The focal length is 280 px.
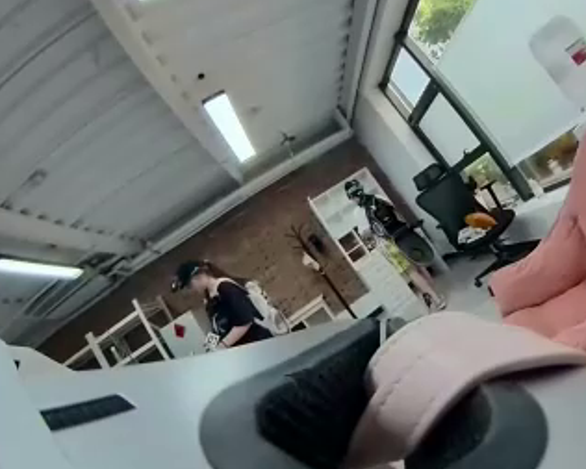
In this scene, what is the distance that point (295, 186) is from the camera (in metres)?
4.45

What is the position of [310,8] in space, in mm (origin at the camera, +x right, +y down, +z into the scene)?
(32, -1990, 2068)

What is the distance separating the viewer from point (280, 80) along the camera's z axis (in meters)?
2.89

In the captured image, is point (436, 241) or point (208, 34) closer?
point (208, 34)

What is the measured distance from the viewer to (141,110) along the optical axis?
2.36 meters

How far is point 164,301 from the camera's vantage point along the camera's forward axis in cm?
450.8

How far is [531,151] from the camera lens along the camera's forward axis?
71.26 inches

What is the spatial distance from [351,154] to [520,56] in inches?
123.07

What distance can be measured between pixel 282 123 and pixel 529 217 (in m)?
3.22

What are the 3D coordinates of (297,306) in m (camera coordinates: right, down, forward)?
(0.047, 1.065, 4.268)

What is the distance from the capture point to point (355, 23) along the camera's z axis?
2.37 m

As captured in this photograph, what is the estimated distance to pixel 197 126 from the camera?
2669 millimetres

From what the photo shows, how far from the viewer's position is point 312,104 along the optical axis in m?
3.68

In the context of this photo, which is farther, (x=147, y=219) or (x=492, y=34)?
(x=147, y=219)

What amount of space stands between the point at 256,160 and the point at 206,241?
4.787 ft

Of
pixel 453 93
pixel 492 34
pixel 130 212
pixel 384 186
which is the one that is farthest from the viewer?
pixel 384 186

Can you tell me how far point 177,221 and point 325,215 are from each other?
88.18 inches

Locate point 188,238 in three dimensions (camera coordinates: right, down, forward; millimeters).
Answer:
(-1633, 79, 4568)

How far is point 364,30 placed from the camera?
7.701 ft

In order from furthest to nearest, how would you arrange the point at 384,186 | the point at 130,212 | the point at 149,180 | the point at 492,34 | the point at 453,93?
1. the point at 384,186
2. the point at 130,212
3. the point at 149,180
4. the point at 453,93
5. the point at 492,34

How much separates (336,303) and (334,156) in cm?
228.8

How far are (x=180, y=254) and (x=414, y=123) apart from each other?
3.94m

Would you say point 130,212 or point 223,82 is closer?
point 223,82
